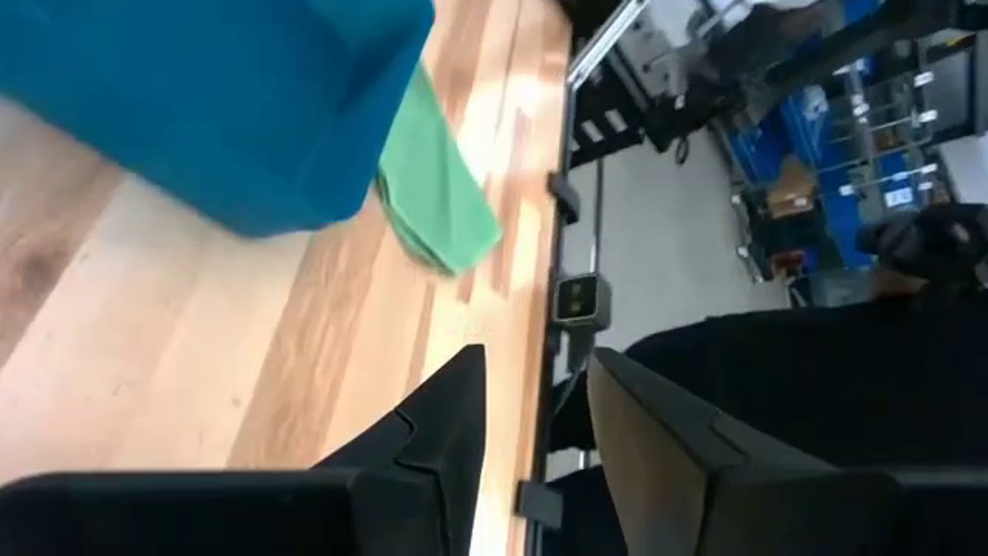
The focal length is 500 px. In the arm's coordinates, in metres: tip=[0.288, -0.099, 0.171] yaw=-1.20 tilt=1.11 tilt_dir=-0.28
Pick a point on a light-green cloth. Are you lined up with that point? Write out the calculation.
Light-green cloth: pixel (443, 221)
Where the gripper would land, going straight down: (197, 443)
Gap right in the picture ≈ 0.129 m
Gap up in the picture ≈ 0.172 m
Picture right, in the arm's axes = (cos(yaw), sin(yaw)) = (cos(-1.20), sin(-1.20)) = (0.362, -0.932)
Picture up, in the arm's axes = (-sin(yaw), cos(yaw)) = (0.932, 0.362)
Move = gap right × picture right + gap up × picture up = 0.129 × (0.362, -0.932) + 0.172 × (0.932, 0.362) = (0.207, -0.058) m
Target = tip + move = (0.288, -0.099) + (0.207, -0.058) = (0.495, -0.157) m
Distance to move = √(0.207² + (-0.058)²) = 0.215 m
Lined up (within 0.02 m)? 0.215 ≥ 0.02, so no
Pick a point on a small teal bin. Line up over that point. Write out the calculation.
Small teal bin: pixel (232, 93)
Where the gripper would land, going straight down: (197, 443)
Gap right in the picture ≈ -0.030 m (measured parallel to the ground, though from here the point appears right of the landing spot)
Gap up in the picture ≈ 0.173 m
Picture right, in the arm's axes = (cos(yaw), sin(yaw)) = (cos(-1.20), sin(-1.20)) = (0.362, -0.932)
Picture up, in the arm's axes = (-sin(yaw), cos(yaw)) = (0.932, 0.362)
Move = gap right × picture right + gap up × picture up = -0.030 × (0.362, -0.932) + 0.173 × (0.932, 0.362) = (0.150, 0.091) m
Target = tip + move = (0.288, -0.099) + (0.150, 0.091) = (0.438, -0.008) m
Distance to move = √(0.150² + 0.091²) = 0.175 m
Lined up before the move (within 0.02 m)? 0.175 ≥ 0.02, so no
